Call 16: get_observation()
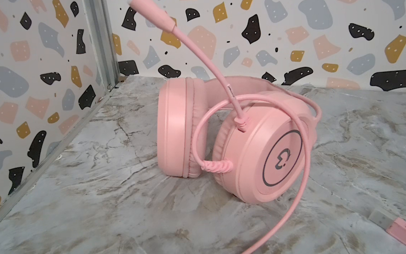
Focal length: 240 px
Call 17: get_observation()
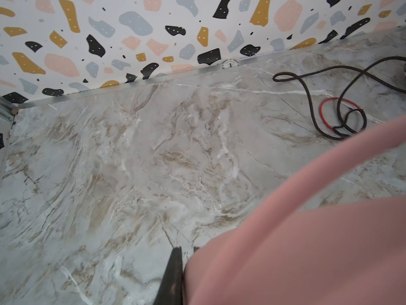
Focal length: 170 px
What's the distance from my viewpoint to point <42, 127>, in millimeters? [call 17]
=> Point <42, 127> sits about 374 mm away.
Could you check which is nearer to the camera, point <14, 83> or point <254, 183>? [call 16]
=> Going with point <254, 183>.
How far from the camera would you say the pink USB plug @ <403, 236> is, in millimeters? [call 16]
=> 222 mm or so.
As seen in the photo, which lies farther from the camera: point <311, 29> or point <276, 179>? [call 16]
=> Point <311, 29>, by depth.
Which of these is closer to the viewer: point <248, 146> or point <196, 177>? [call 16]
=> Point <248, 146>, by the look of it.
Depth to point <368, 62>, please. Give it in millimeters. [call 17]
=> 413 mm or so.
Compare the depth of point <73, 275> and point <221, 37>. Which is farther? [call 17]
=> It would be point <221, 37>.
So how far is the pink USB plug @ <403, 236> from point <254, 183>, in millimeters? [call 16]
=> That's roughly 133 mm.
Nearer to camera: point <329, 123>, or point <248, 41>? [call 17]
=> Point <329, 123> is closer.
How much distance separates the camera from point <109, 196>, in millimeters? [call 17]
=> 311 mm or so.
